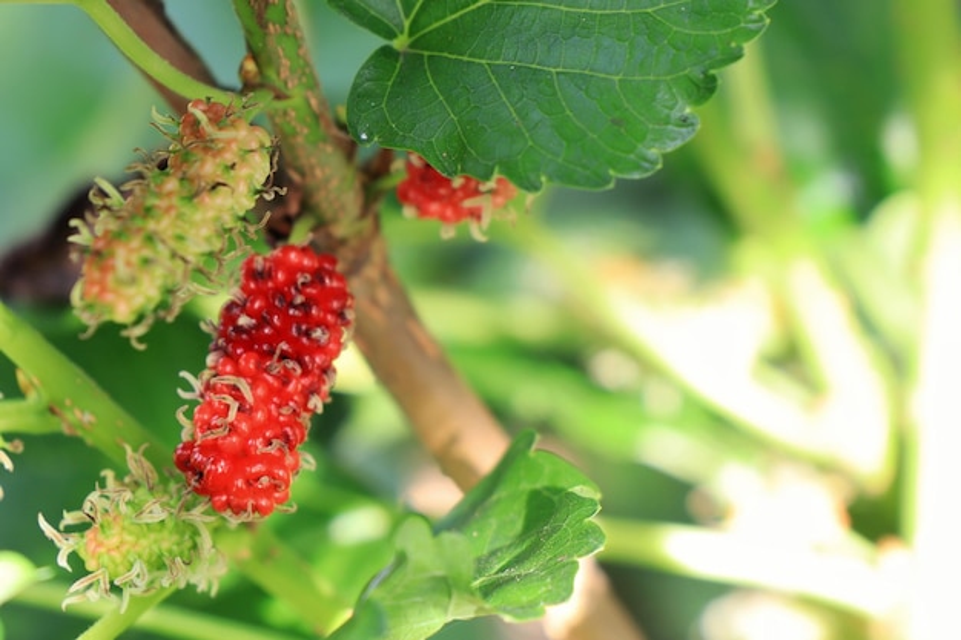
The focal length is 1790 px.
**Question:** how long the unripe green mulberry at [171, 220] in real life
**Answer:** about 1.0 inches

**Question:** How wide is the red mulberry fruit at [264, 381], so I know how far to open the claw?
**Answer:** about 0.5 inches

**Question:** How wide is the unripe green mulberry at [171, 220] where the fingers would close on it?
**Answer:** about 0.6 inches

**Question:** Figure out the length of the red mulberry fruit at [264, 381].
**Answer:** about 1.1 inches

